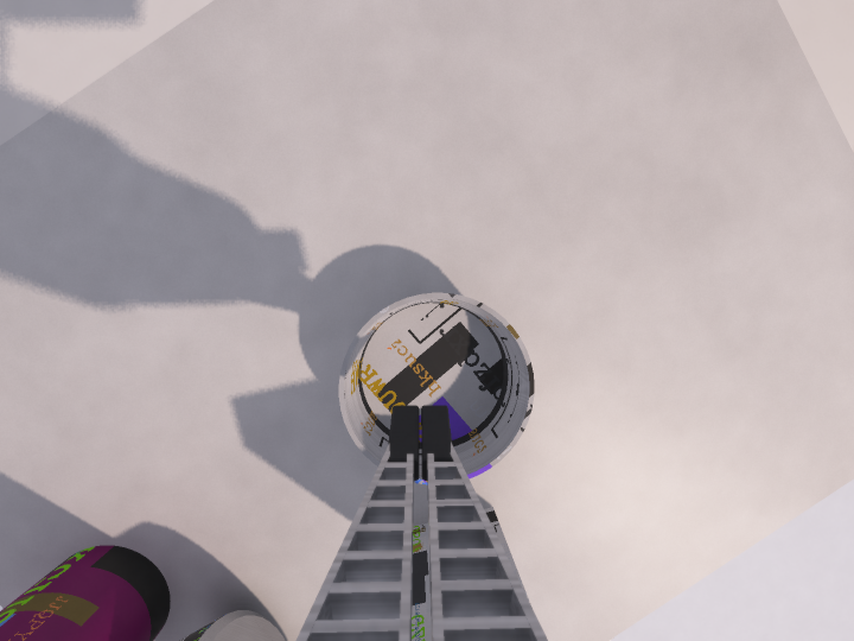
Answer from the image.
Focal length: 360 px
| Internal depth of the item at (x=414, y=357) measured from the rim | 1.3 inches |
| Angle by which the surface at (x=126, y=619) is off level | 90 deg |
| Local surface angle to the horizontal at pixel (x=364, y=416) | 84 deg |
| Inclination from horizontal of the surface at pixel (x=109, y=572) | 90 deg |
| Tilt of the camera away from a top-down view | 6 deg |
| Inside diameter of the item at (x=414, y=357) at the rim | 3.3 inches |
